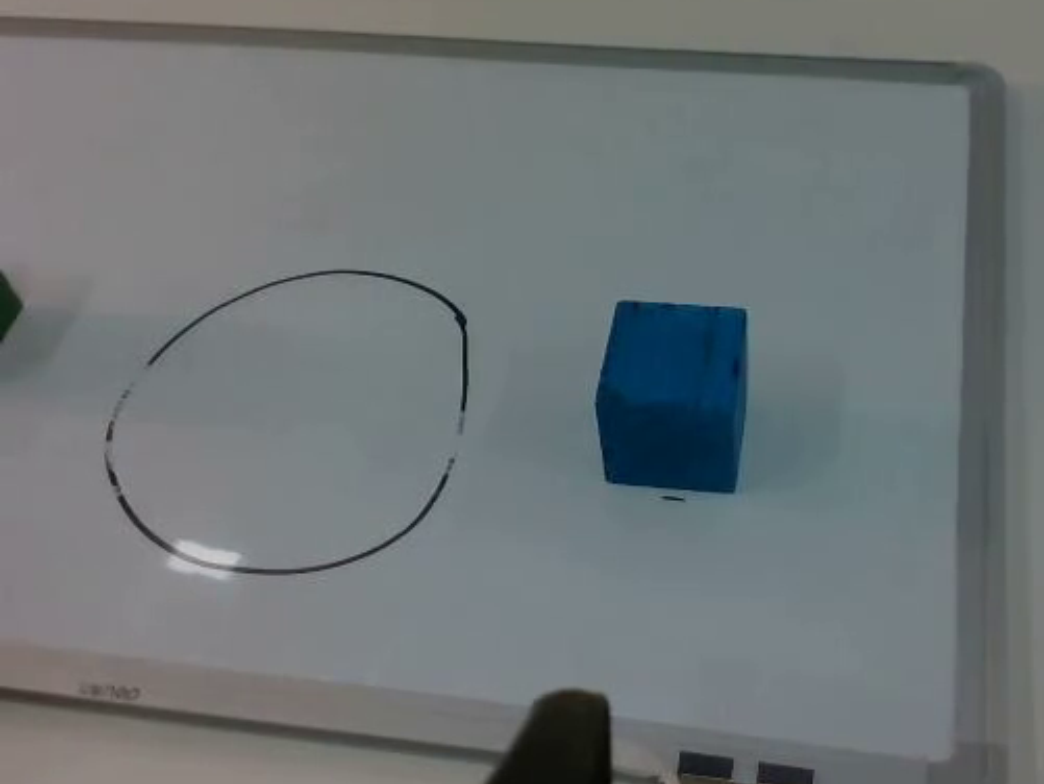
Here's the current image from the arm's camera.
> Suppose wrapping paper unrolled sideways across the frame reached the blue cube near (674, 365) first and the hand-drawn black circle second. Which edge, right or left, did it start at?
Right
> Is a small rightward camera yaw a good way to centre the hand-drawn black circle?
No
